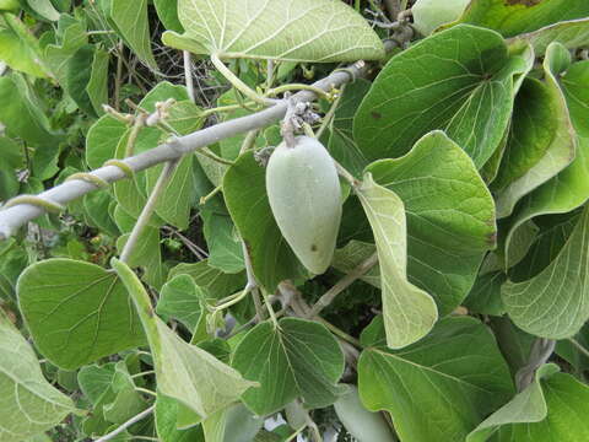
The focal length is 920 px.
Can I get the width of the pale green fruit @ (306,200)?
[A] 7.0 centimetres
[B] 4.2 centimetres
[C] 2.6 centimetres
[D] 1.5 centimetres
B
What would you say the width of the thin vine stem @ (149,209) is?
0.7 centimetres
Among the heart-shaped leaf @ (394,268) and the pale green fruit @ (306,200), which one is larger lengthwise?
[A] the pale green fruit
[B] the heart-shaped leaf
B
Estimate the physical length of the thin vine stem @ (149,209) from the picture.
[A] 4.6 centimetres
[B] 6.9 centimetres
B
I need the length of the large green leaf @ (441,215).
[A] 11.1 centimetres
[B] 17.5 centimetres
A
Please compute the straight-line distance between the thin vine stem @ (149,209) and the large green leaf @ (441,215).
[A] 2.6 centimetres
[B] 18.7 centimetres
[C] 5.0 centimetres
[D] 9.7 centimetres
B
